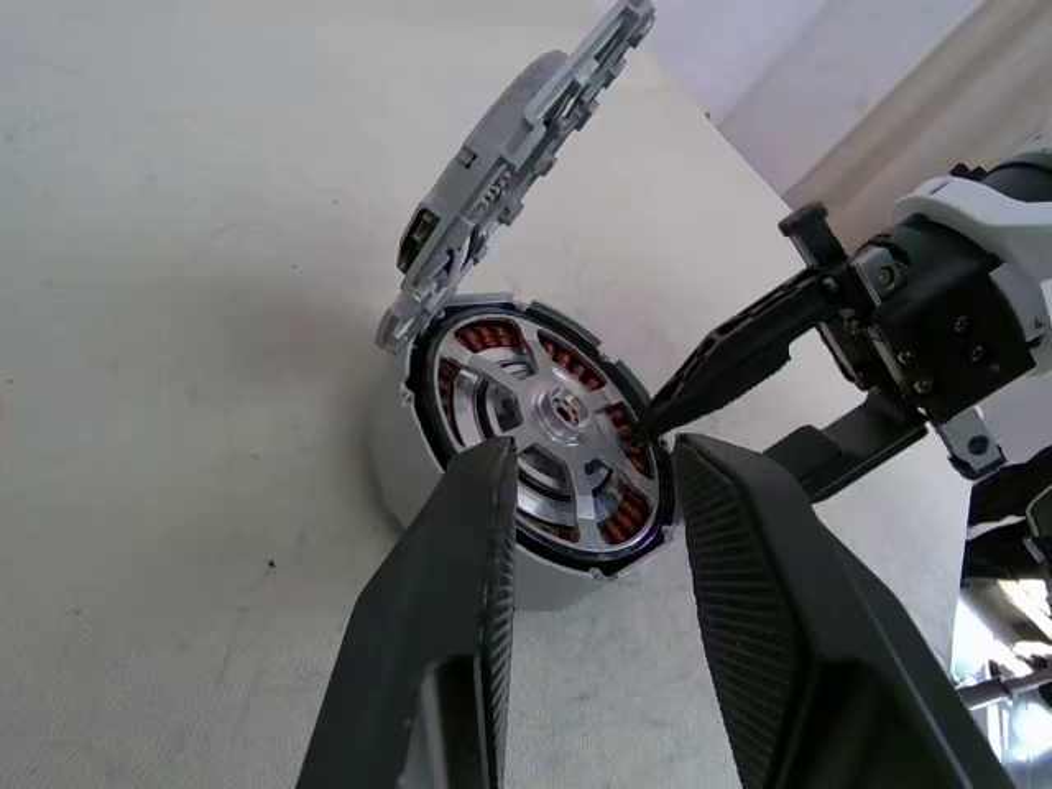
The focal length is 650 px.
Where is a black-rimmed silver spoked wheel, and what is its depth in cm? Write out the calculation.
Pixel: (510, 377)
Edges: (460, 320), (643, 542)
Size in the image = sqrt((643 - 460)^2 + (542 - 320)^2) = 288 px
Physical size ≈ 8.1 cm
Distance from the camera = focal length * physical size / size in the image = 650 * 8.1 / 288 = 18.3 cm
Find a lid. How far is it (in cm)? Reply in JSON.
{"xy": [549, 99], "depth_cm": 12.7}
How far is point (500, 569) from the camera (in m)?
0.068
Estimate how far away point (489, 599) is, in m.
0.063
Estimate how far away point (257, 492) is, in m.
0.155
